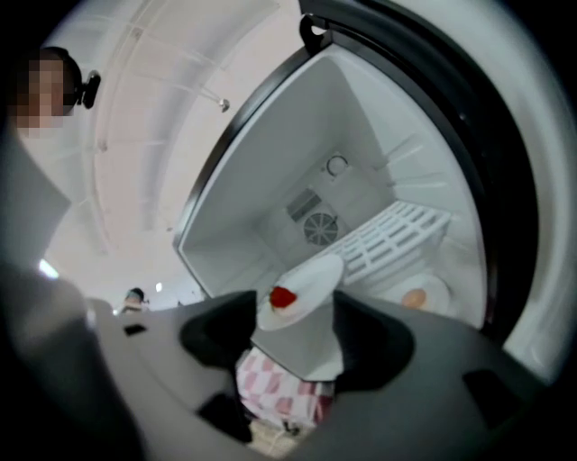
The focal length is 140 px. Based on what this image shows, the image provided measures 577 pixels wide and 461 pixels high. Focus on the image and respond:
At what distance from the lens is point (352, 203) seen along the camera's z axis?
281 mm

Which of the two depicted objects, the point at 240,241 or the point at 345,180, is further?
the point at 240,241

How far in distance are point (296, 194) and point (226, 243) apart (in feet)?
0.66

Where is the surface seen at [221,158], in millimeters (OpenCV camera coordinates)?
(-76, -76, 129)

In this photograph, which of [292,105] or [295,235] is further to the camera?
[295,235]

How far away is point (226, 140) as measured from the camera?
0.392ft

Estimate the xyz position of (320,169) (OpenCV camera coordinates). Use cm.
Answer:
(6.4, -12.9, 28.5)

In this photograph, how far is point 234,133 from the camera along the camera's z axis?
0.12 m

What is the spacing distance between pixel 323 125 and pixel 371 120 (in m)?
0.08

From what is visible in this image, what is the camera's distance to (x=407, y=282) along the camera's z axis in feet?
0.83

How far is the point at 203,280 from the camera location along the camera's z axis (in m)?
0.22

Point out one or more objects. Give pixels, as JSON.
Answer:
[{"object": "white wire shelf", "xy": [387, 235]}, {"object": "plate", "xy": [317, 273]}]

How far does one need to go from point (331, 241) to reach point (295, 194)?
140 mm

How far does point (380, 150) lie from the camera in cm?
15.4

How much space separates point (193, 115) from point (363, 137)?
1233 mm

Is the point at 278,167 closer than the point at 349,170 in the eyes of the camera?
Yes

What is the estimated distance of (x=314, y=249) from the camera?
1.110 feet

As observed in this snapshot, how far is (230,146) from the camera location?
0.12 m
